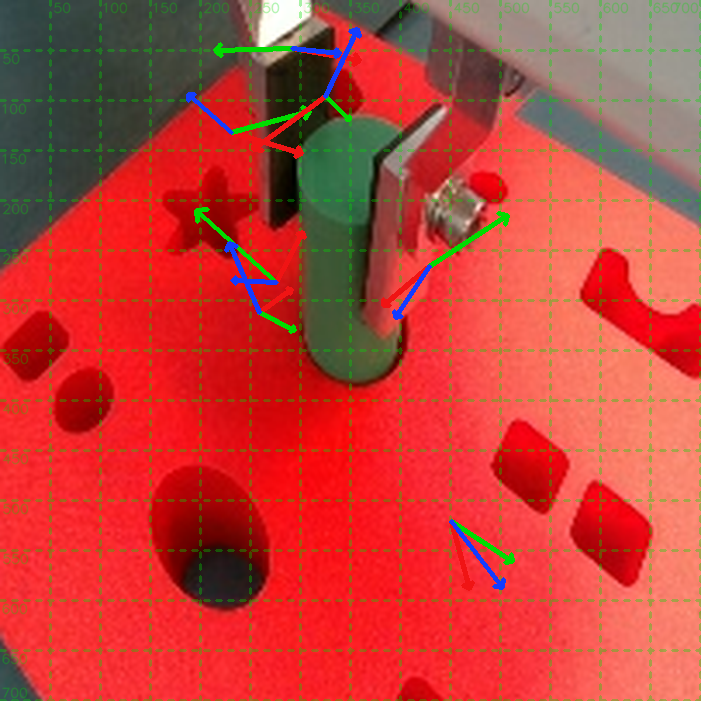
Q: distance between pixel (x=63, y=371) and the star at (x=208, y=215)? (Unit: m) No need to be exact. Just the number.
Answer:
0.08
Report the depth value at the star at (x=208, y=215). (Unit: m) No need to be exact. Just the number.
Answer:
0.22
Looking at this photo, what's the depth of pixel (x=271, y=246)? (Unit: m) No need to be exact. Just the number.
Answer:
0.19
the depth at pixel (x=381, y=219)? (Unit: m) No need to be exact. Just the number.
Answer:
0.12
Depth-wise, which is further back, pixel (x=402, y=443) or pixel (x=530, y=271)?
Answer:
pixel (x=530, y=271)
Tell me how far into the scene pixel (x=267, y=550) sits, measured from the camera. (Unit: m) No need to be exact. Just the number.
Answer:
0.15
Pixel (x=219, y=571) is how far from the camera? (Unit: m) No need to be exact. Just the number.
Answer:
0.18
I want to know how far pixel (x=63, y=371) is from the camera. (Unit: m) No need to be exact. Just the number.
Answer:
0.16
